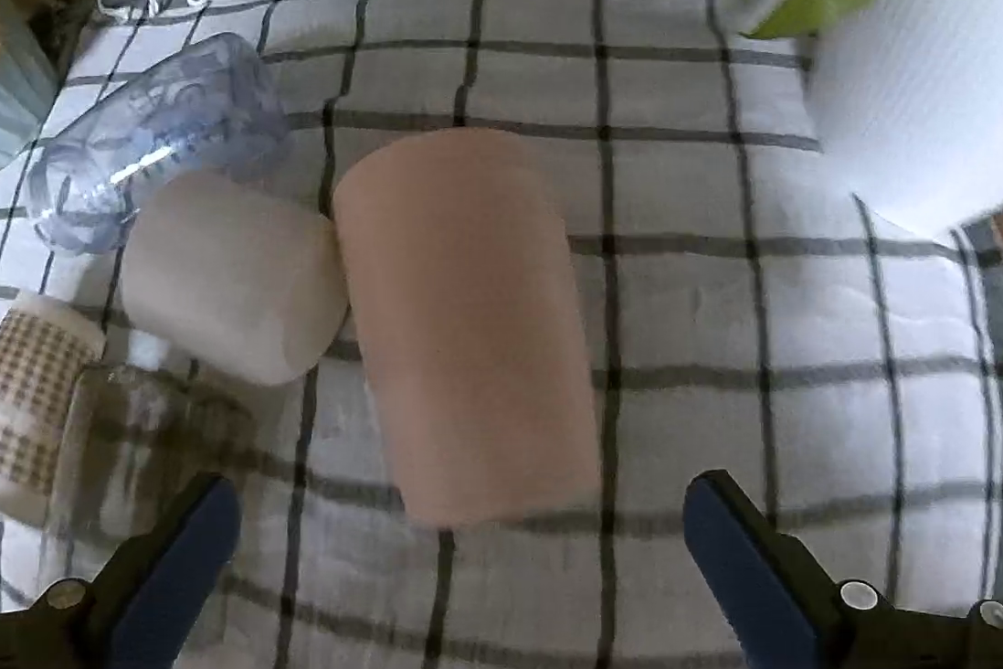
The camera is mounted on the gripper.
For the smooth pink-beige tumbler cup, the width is 2.6 inches.
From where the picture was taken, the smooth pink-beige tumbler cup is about 6.1 inches away.
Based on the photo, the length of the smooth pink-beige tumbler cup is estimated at 4.4 inches.
